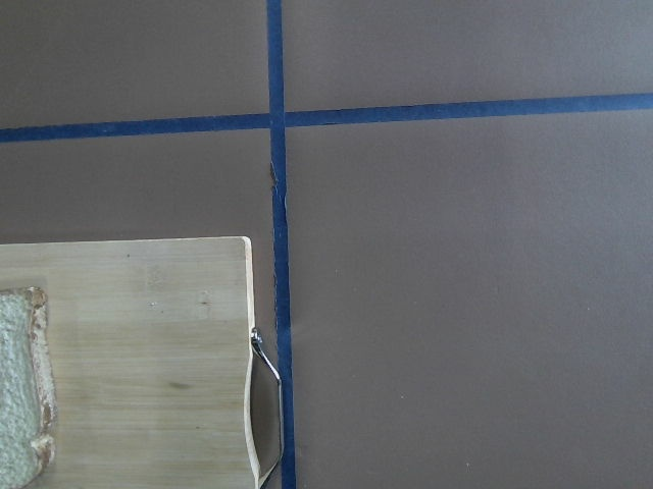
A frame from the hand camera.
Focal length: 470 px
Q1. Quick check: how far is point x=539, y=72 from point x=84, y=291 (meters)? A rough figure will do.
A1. 0.34

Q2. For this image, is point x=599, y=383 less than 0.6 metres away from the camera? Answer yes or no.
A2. Yes.

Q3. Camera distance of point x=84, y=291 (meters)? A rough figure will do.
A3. 0.32

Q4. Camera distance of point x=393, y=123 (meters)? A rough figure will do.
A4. 0.32

